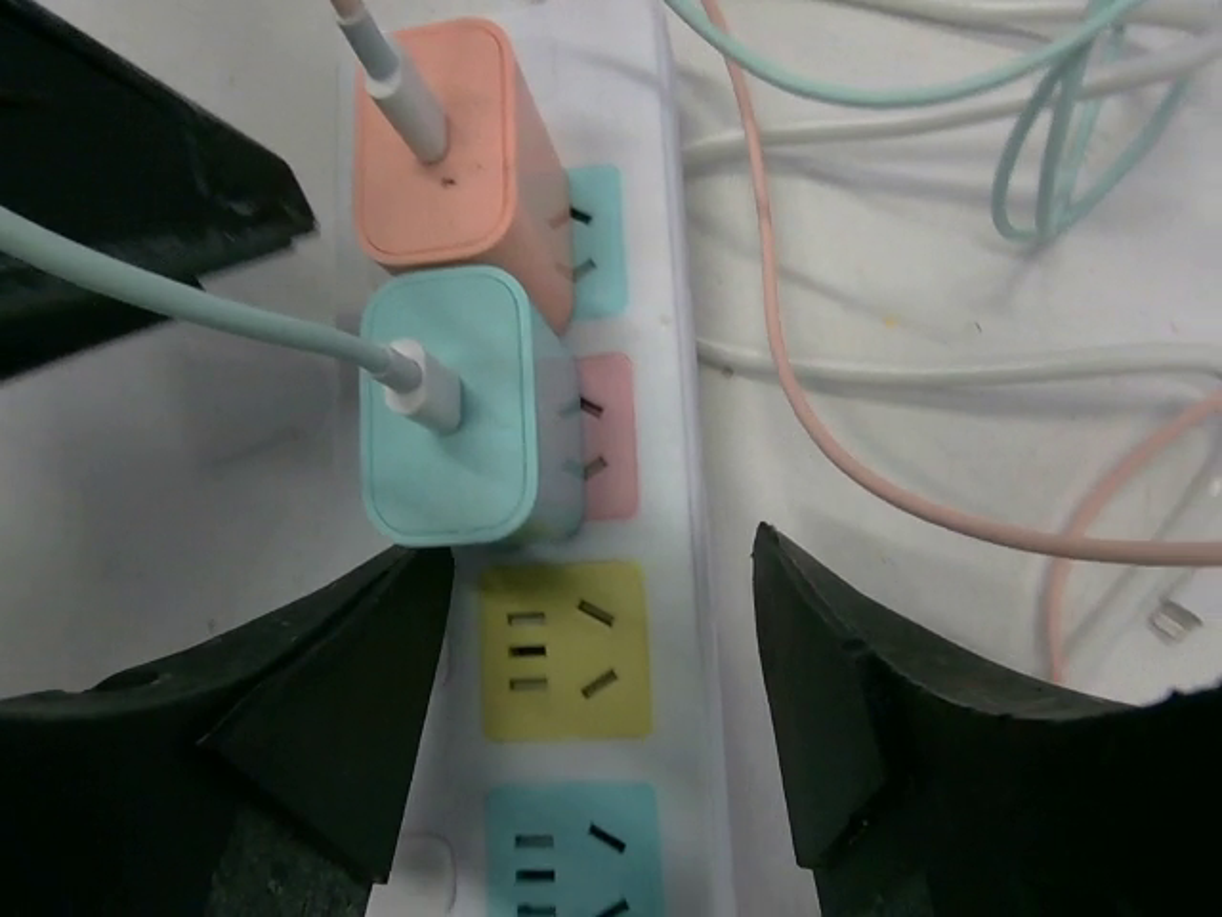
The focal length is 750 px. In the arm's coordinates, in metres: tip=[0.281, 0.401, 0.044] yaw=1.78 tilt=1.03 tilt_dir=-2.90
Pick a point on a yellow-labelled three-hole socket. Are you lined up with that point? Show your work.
Yellow-labelled three-hole socket: at (562, 629)
Going straight down, the gripper lands at: (599, 547)
Error right in the image ≈ -0.007 m
Error up in the image ≈ -0.016 m
Image right, in the arm's axes = (cos(yaw), sin(yaw)) = (cos(1.78), sin(1.78)) = (-0.208, 0.978)
Image up, in the arm's axes = (-sin(yaw), cos(yaw)) = (-0.978, -0.208)
Move = error right × image right + error up × image up = -0.007 × (-0.208, 0.978) + (-0.016) × (-0.978, -0.208) = (0.017, -0.004) m
Goal = tip + move = (0.281, 0.401) + (0.017, -0.004) = (0.298, 0.397) m
Distance to move = √(0.017² + (-0.004)²) = 0.017 m
Lined up (within 0.02 m)? 0.017 < 0.02, so yes
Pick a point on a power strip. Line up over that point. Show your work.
Power strip: at (569, 782)
Going straight down, the gripper lands at: (599, 547)
Error right in the image ≈ -0.005 m
Error up in the image ≈ -0.044 m
Image right, in the arm's axes = (cos(yaw), sin(yaw)) = (cos(1.78), sin(1.78)) = (-0.208, 0.978)
Image up, in the arm's axes = (-sin(yaw), cos(yaw)) = (-0.978, -0.208)
Move = error right × image right + error up × image up = -0.005 × (-0.208, 0.978) + (-0.044) × (-0.978, -0.208) = (0.044, 0.004) m
Goal = tip + move = (0.281, 0.401) + (0.044, 0.004) = (0.325, 0.405) m
Distance to move = √(0.044² + 0.004²) = 0.044 m
Lined up before moving (within 0.02 m)? 0.044 ≥ 0.02, so no
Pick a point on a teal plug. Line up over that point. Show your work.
Teal plug: at (503, 478)
Going straight down, the gripper lands at: (599, 547)
Error right in the image ≈ -0.010 m
Error up in the image ≈ 0.009 m
Image right, in the arm's axes = (cos(yaw), sin(yaw)) = (cos(1.78), sin(1.78)) = (-0.208, 0.978)
Image up, in the arm's axes = (-sin(yaw), cos(yaw)) = (-0.978, -0.208)
Move = error right × image right + error up × image up = -0.010 × (-0.208, 0.978) + 0.009 × (-0.978, -0.208) = (-0.007, -0.012) m
Goal = tip + move = (0.281, 0.401) + (-0.007, -0.012) = (0.274, 0.389) m
Distance to move = √((-0.007)² + (-0.012)²) = 0.014 m
Lined up before moving (within 0.02 m)? 0.014 < 0.02, so yes
